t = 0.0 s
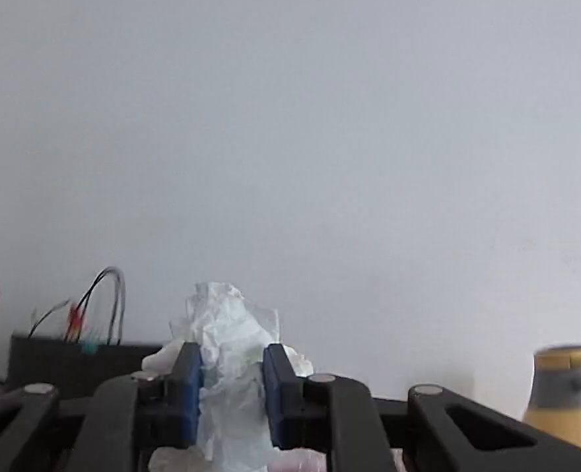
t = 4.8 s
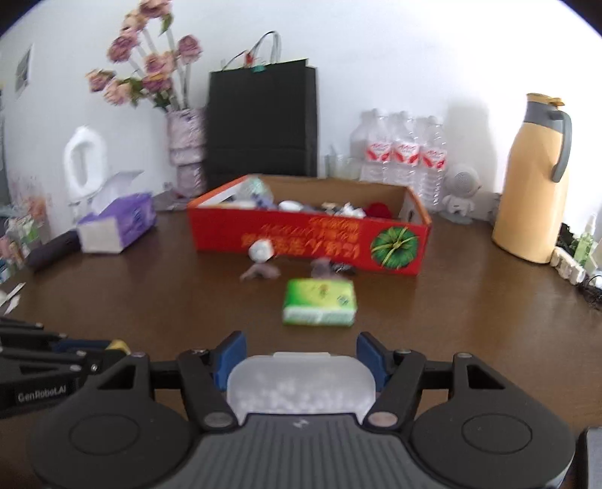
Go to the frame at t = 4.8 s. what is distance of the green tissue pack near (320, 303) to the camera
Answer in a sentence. Its depth is about 26.1 cm.
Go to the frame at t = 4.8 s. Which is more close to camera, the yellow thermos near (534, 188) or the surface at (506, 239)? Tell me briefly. Should be the yellow thermos near (534, 188).
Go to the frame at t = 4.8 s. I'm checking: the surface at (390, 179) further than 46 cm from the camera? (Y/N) Y
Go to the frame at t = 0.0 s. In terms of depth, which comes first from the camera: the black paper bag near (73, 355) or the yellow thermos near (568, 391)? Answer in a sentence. I'd say the yellow thermos.
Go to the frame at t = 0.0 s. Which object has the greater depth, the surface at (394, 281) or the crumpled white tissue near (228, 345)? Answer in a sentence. The more distant is the surface at (394, 281).
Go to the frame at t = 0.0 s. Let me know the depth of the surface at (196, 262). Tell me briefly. About 70.7 cm.
